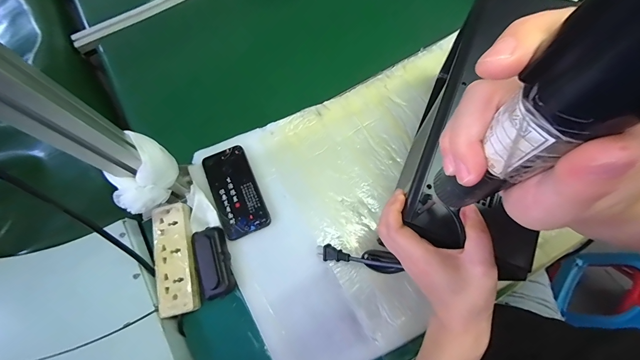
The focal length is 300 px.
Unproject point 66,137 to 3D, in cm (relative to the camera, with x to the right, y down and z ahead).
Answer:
(-25.2, -4.2, 29.9)

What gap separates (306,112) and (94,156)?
333mm

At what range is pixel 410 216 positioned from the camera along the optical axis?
306mm

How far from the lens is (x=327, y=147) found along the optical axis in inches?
21.33

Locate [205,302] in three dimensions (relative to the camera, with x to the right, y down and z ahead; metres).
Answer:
(-0.175, 0.189, 0.462)

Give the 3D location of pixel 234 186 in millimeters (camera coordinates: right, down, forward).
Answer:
(-145, 10, 509)

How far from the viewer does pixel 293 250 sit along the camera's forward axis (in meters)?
0.483

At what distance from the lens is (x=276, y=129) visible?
0.551 meters

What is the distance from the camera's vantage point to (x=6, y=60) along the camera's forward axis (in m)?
0.236

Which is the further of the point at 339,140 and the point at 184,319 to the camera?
the point at 339,140

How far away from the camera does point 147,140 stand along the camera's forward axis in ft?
1.349

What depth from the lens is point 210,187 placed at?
1.669ft

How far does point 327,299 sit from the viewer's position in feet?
1.523

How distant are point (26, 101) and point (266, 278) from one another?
0.350 meters

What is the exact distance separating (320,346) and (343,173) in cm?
27.2

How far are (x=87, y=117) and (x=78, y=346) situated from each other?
0.339 m

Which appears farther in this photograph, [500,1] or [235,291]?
[235,291]

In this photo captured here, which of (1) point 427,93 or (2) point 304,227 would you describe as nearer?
(2) point 304,227

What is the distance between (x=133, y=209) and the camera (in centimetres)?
40.2

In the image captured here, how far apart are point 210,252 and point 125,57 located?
19.67 inches

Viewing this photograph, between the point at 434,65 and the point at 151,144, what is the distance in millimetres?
520
